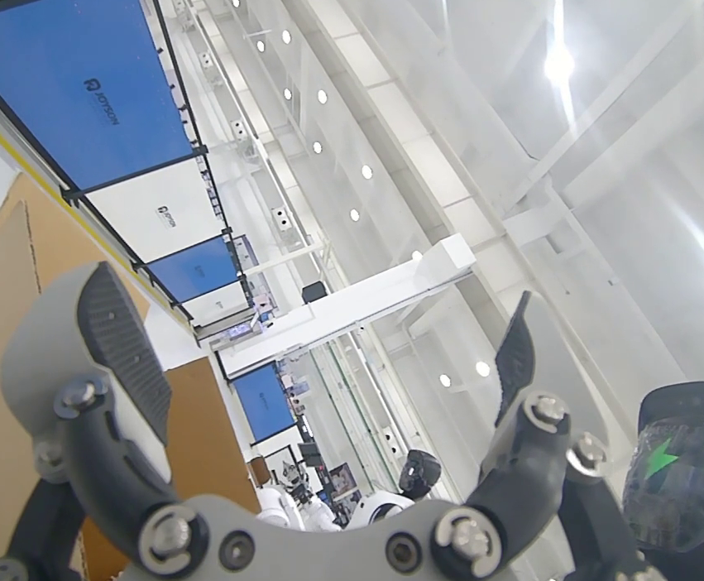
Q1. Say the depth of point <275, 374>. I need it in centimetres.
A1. 697.4

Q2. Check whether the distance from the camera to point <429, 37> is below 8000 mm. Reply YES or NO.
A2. YES.

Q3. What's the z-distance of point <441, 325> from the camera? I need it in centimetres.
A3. 755.9

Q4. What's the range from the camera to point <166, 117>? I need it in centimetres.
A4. 269.8

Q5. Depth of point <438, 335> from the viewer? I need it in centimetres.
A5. 771.7

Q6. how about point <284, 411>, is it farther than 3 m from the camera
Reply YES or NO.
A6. YES.

